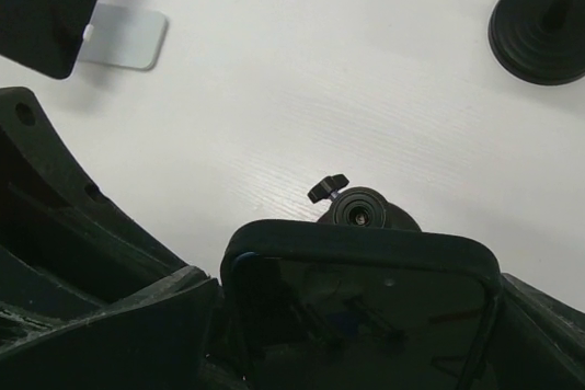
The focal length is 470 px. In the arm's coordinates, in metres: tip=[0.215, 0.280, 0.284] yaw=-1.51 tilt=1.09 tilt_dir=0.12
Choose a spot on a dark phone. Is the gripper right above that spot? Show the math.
Dark phone: at (364, 305)
Where the gripper would land: (344, 279)
Gap right in the picture ≈ 0.007 m
Gap up in the picture ≈ -0.008 m
Picture right, in the arm's axes = (cos(yaw), sin(yaw)) = (cos(-1.51), sin(-1.51)) = (0.061, -0.998)
Picture up, in the arm's axes = (-sin(yaw), cos(yaw)) = (0.998, 0.061)
Move = gap right × picture right + gap up × picture up = 0.007 × (0.061, -0.998) + (-0.008) × (0.998, 0.061) = (-0.008, -0.007) m
Target = tip + move = (0.215, 0.280) + (-0.008, -0.007) = (0.207, 0.273) m
Length of the move = √((-0.008)² + (-0.007)²) = 0.011 m
Lined up (within 0.02 m)? 0.011 < 0.02, so yes
